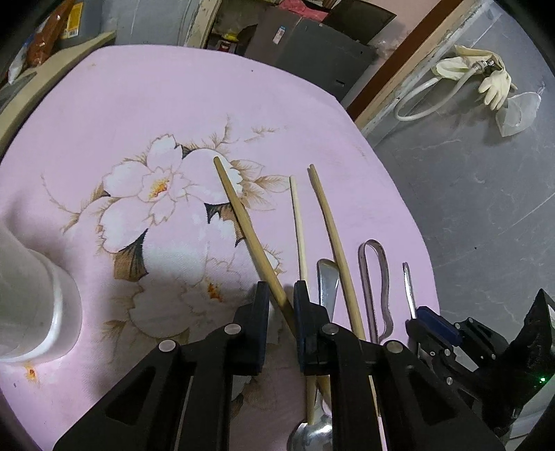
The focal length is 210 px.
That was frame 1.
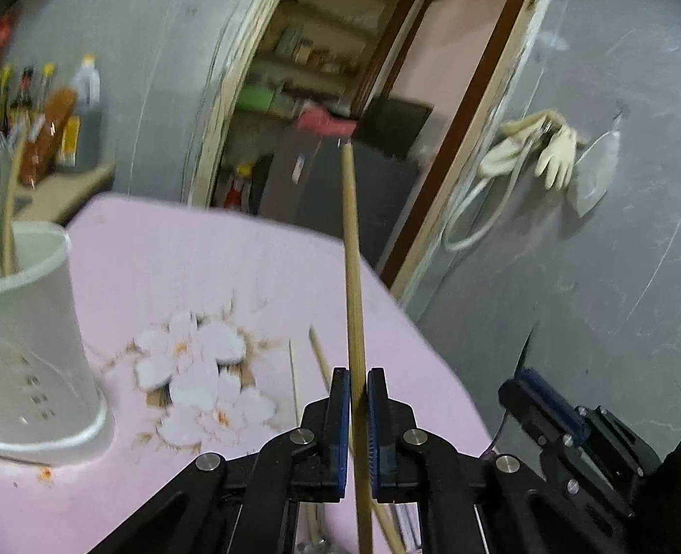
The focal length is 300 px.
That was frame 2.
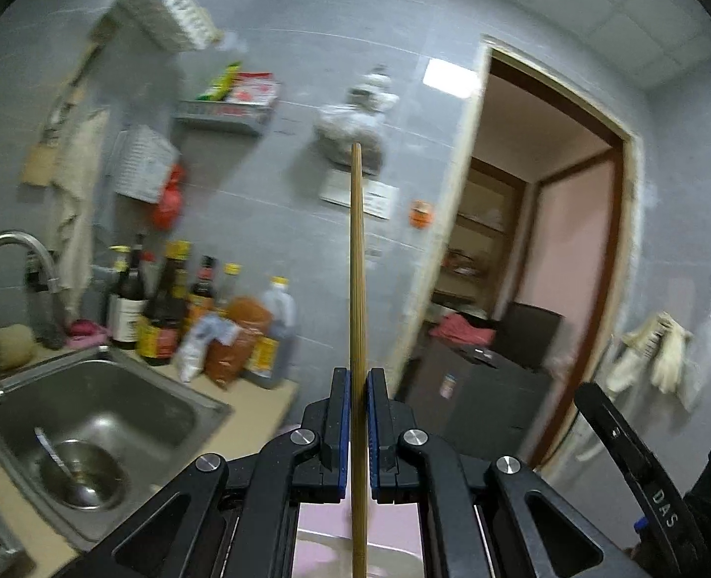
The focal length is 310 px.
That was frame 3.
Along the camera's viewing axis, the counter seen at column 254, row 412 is 0.543 meters out.
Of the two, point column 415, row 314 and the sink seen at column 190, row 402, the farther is point column 415, row 314.
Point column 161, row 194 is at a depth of 0.625 meters.
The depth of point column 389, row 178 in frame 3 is 0.730 meters.
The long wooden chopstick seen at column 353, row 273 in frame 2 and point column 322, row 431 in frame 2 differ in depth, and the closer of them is point column 322, row 431 in frame 2.
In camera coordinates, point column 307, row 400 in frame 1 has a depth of 0.102 meters.
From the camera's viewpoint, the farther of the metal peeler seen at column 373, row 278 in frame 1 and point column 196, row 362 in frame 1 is the metal peeler seen at column 373, row 278 in frame 1.
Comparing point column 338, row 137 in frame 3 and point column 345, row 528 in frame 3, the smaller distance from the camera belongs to point column 345, row 528 in frame 3.
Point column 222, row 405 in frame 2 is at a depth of 0.197 meters.
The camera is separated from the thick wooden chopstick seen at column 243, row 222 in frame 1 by 0.137 meters.
